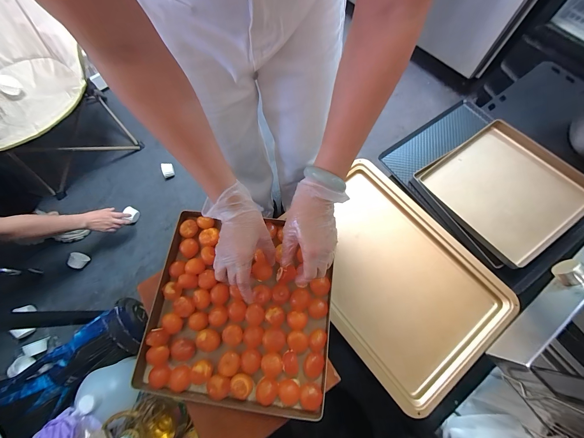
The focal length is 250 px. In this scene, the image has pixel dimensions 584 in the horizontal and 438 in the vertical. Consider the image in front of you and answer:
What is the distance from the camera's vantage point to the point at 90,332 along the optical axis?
82.4cm

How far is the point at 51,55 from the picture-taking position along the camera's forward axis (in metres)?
1.07

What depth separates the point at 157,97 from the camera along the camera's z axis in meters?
0.28

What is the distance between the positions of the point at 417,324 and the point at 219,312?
1.378 feet

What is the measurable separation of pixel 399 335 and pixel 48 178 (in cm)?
161.7

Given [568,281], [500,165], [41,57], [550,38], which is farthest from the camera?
[41,57]

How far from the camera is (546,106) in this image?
78.7 cm

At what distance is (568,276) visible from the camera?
0.39 m

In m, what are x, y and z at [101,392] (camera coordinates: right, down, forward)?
(-0.551, 0.501, 0.736)

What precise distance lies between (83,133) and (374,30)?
1482mm

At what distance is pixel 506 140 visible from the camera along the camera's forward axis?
665 mm

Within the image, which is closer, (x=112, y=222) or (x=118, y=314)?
(x=118, y=314)

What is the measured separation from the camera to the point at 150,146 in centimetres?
130.3

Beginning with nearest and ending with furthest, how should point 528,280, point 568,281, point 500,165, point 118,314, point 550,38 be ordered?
point 568,281
point 528,280
point 500,165
point 118,314
point 550,38

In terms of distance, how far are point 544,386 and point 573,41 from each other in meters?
1.31

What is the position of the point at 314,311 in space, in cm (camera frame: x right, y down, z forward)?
(3.6, 14.8, 40.9)

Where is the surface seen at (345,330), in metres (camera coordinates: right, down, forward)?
(0.113, 0.234, 0.535)

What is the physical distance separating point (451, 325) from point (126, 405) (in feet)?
3.04

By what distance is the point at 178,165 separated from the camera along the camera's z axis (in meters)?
1.24

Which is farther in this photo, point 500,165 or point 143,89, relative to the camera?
point 500,165

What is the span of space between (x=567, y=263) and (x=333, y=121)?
42.9cm

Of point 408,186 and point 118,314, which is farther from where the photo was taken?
point 118,314

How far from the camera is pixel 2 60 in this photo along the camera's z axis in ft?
3.44
